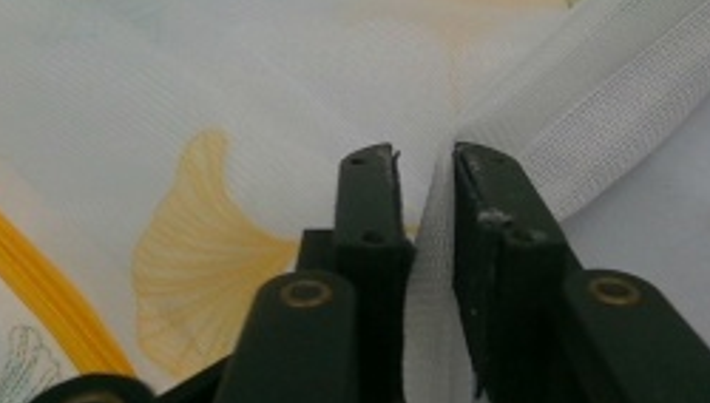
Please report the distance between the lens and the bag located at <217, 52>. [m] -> Depth: 0.150 metres.
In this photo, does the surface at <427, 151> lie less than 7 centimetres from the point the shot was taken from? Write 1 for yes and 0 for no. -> 0
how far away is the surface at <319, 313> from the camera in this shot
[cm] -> The depth is 6.7 centimetres.
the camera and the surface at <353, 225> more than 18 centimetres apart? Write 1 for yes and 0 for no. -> 0
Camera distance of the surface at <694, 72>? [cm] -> 10.2 centimetres.
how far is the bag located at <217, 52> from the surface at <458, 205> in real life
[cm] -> That's roughly 8.4 centimetres.
